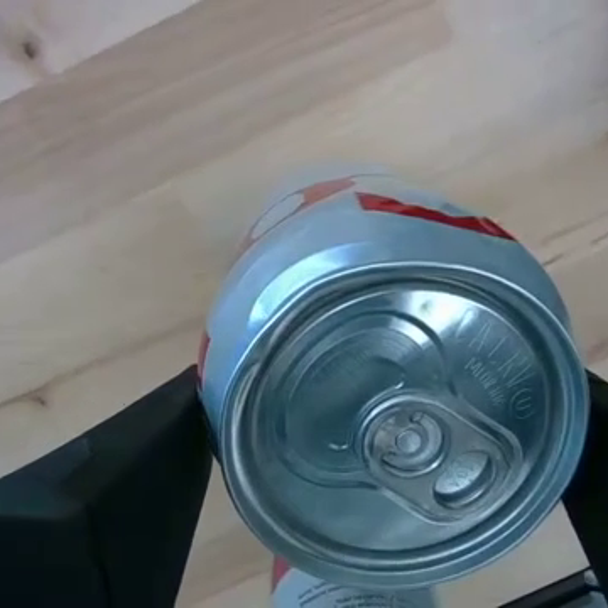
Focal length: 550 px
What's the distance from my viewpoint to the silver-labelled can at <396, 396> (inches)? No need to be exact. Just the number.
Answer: 3
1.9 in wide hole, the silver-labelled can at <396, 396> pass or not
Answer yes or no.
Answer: no
